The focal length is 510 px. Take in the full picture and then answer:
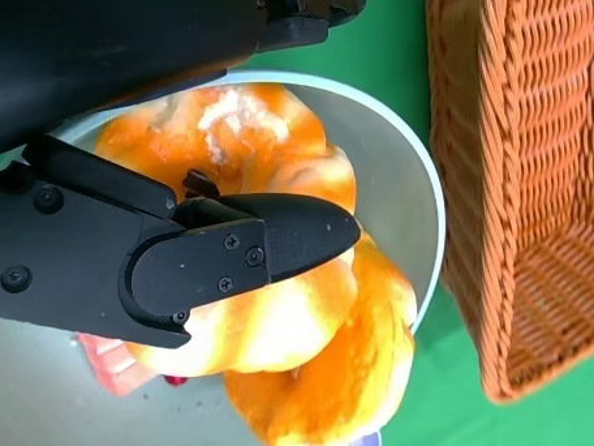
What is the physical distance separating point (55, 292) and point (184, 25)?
2.16 inches

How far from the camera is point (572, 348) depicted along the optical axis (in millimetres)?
350

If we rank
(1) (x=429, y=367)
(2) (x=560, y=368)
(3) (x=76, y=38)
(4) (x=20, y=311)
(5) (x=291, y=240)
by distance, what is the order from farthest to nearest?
1. (1) (x=429, y=367)
2. (2) (x=560, y=368)
3. (5) (x=291, y=240)
4. (4) (x=20, y=311)
5. (3) (x=76, y=38)

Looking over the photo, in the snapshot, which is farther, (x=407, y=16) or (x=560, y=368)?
(x=560, y=368)

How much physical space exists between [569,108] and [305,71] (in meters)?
0.193

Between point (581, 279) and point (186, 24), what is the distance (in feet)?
1.242

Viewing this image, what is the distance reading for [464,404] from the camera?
48.4 centimetres

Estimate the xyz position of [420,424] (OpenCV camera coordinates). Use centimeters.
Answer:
(10.9, 17.8, 46.8)

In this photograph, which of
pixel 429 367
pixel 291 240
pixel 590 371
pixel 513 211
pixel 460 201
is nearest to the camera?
pixel 291 240

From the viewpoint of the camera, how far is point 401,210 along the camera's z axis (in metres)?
0.253

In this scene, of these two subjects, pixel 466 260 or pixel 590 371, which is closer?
pixel 466 260

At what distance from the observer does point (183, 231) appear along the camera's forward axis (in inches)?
4.42

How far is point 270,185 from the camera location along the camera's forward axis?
16.8 centimetres

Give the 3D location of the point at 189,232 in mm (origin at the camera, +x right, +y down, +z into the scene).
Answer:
(-24, 2, 111)

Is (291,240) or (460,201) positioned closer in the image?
(291,240)

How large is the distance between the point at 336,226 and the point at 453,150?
164 mm

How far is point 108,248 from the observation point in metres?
0.101

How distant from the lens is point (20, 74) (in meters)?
0.063

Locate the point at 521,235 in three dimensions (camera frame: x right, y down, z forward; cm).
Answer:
(16.2, 0.9, 37.9)

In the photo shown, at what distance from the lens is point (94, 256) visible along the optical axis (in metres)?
0.099

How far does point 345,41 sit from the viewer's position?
257 mm

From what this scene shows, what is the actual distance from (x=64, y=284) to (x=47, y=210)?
0.048 ft

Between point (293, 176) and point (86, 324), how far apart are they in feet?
0.284
